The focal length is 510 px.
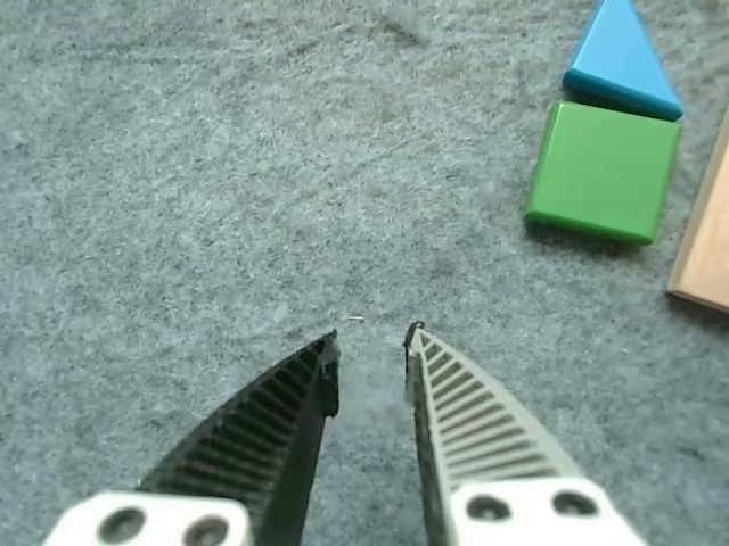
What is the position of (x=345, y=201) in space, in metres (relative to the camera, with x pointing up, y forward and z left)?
(0.023, 0.164, 0.006)

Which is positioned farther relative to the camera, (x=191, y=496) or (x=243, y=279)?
(x=243, y=279)

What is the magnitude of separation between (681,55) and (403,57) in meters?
0.08

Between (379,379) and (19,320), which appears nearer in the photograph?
(379,379)

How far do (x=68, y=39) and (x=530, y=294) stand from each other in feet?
0.61

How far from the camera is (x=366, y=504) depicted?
0.516ft

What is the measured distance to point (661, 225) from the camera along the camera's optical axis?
0.494 ft

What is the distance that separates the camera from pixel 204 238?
17.0 centimetres

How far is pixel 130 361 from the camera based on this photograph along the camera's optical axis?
0.17 m

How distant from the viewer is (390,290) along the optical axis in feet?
0.53

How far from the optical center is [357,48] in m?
0.17

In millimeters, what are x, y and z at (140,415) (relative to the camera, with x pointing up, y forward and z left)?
(-46, 169, 73)

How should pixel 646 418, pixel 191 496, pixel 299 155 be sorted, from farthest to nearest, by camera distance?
pixel 299 155
pixel 646 418
pixel 191 496

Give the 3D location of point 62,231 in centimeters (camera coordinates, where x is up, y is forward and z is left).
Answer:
(1.5, 18.0, 10.5)

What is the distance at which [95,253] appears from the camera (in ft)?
0.58

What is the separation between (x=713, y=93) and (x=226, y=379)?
17.1 centimetres

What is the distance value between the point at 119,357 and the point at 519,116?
0.494 feet

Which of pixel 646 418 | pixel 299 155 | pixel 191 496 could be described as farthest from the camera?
pixel 299 155

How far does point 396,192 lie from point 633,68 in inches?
2.97

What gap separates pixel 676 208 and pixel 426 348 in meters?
0.09

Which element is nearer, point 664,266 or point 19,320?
point 664,266

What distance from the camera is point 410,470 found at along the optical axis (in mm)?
156

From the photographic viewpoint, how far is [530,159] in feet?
0.52
